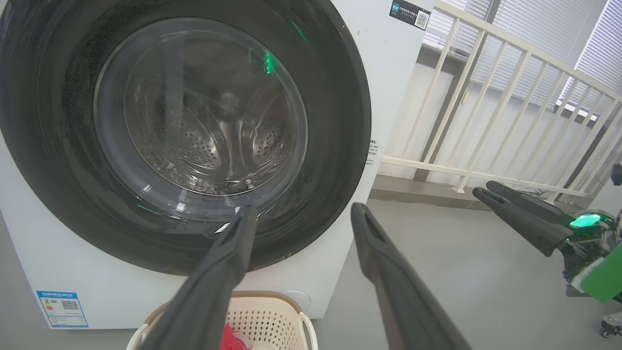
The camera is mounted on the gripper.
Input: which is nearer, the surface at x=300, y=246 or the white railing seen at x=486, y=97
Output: the surface at x=300, y=246
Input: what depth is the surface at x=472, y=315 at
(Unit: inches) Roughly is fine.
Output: 28 in
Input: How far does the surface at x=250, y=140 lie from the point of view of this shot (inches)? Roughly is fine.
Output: 15 in
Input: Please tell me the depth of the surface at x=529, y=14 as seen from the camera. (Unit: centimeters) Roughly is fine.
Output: 134 cm
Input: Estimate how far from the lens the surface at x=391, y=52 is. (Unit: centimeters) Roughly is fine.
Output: 35 cm
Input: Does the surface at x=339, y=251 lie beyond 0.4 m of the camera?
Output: yes
